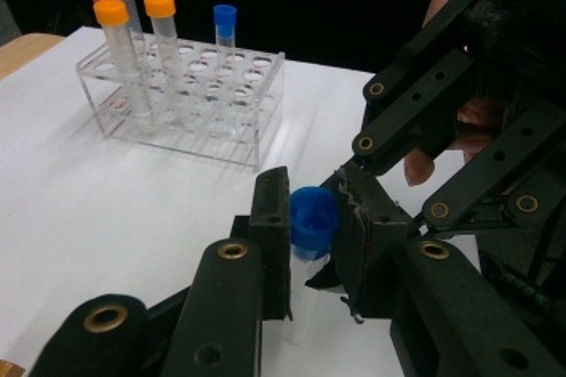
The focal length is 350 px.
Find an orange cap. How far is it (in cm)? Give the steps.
Position in the image: (111, 13)
Edge pixels: (95, 11), (127, 11)
Size in the image = 127 - 95 = 32 px
True size ≈ 2.1 cm
Distance from the camera = focal length · true size / size in the image = 350 · 2.1 / 32 = 23.0 cm
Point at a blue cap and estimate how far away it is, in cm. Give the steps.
Position in the image: (314, 210)
Edge pixels: (314, 187), (314, 259)
Size in the image = 259 - 187 = 72 px
True size ≈ 1.8 cm
Distance from the camera = focal length · true size / size in the image = 350 · 1.8 / 72 = 8.8 cm
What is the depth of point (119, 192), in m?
0.283
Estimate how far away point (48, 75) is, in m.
0.395
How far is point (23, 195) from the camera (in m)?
0.276
